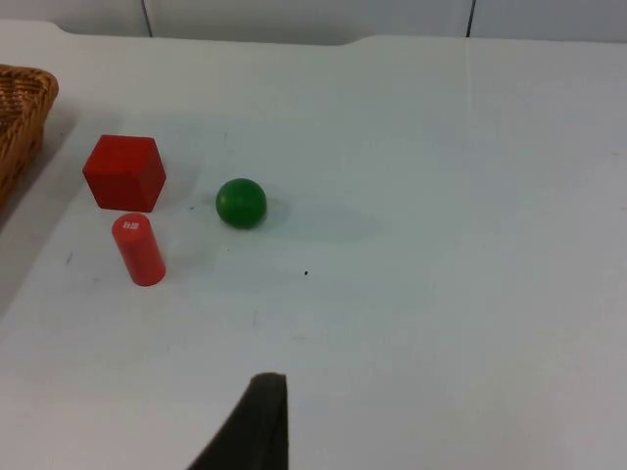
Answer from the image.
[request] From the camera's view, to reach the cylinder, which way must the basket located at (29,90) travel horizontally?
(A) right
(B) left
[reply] (A) right
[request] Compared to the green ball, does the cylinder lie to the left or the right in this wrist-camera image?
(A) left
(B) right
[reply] (A) left
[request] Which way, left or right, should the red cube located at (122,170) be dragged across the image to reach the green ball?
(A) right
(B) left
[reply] (A) right
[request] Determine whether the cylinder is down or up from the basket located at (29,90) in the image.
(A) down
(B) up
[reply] (A) down
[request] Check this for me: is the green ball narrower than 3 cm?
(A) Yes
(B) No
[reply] (B) No
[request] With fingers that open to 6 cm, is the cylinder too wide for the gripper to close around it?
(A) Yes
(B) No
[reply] (B) No
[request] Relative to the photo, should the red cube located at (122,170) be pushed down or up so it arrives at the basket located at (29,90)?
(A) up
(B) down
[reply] (A) up
